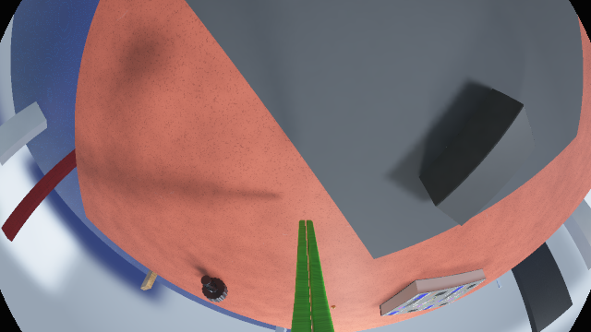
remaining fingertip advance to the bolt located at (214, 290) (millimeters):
30
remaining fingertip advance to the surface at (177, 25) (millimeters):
31
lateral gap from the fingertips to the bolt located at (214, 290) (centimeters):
left 15.4
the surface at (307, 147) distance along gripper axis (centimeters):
2.7
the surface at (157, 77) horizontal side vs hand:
left
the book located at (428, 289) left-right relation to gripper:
right
